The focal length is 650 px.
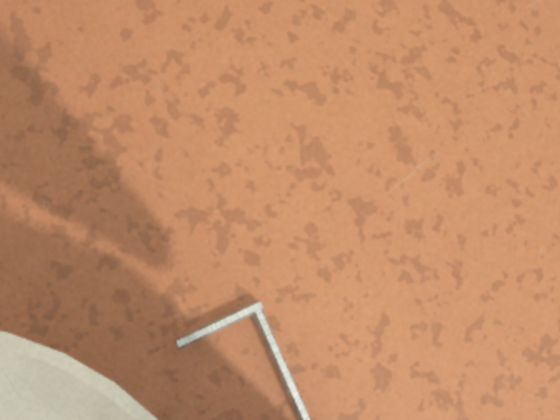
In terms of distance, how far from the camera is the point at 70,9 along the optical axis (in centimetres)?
18.7

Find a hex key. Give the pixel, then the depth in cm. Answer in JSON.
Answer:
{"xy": [290, 389], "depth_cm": 18.3}

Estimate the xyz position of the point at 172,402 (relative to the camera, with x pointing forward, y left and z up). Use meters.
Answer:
(0.176, 0.030, -0.053)

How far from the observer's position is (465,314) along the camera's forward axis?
0.206m

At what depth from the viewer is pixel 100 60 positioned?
0.186 m

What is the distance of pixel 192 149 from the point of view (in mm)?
190

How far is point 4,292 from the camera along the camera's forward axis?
0.169 meters

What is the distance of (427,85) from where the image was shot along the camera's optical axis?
21.5 centimetres

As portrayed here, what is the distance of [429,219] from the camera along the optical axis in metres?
0.208

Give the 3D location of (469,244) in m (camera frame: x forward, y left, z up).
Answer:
(0.211, -0.060, -0.011)

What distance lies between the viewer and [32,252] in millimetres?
173
